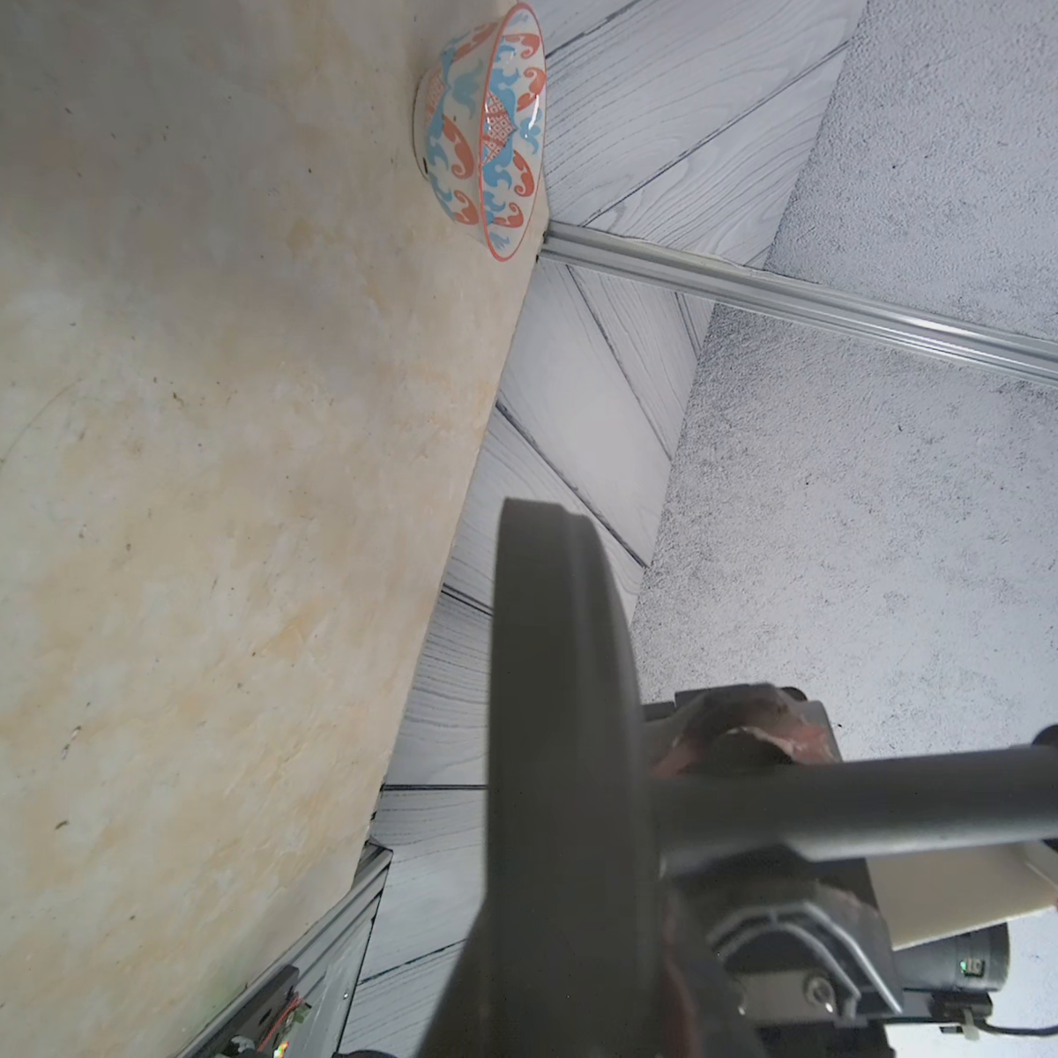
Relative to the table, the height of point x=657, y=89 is 101 mm.
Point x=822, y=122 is 246 mm above the table.
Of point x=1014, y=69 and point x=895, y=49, point x=1014, y=69 is higher.
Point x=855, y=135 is 276 mm above the table.
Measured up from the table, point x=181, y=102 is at 0 mm.
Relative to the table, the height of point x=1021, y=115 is 387 mm.
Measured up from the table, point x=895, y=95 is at 292 mm.
